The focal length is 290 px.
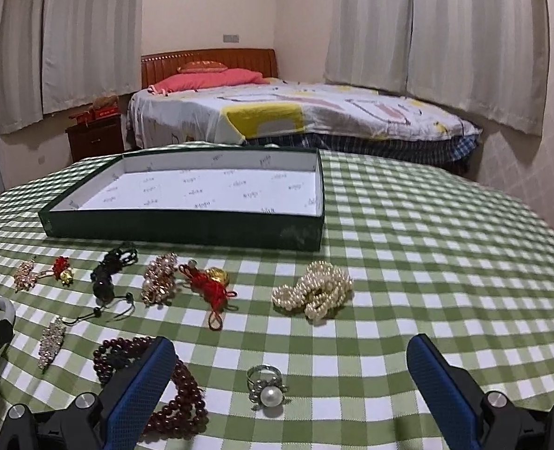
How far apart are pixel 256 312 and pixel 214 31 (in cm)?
298.2

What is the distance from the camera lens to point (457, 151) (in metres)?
1.202

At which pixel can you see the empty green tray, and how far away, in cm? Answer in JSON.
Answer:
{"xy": [186, 225], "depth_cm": 24.3}

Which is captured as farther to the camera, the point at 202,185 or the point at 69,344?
the point at 202,185

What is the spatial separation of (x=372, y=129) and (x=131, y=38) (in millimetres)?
2233

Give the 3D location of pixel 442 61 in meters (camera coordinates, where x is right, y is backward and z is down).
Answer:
(0.936, -1.266, -0.996)

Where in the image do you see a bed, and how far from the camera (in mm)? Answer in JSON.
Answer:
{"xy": [298, 115], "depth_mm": 713}

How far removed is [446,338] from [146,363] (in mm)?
180

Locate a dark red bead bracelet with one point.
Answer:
(167, 391)

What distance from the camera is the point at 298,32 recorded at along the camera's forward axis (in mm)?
2336

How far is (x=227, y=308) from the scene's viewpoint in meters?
0.188

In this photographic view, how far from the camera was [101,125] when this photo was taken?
1831 millimetres

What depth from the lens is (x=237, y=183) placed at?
1.242ft

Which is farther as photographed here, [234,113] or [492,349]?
[234,113]

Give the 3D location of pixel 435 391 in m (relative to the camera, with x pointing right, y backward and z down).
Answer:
(0.055, -0.075, 0.056)

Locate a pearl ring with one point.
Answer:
(268, 392)

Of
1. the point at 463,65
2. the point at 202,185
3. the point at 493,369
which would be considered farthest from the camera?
the point at 463,65

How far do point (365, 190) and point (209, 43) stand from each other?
9.055ft

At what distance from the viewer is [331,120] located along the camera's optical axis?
780mm

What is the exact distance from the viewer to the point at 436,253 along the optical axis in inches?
9.69

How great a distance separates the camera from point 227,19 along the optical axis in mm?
2316
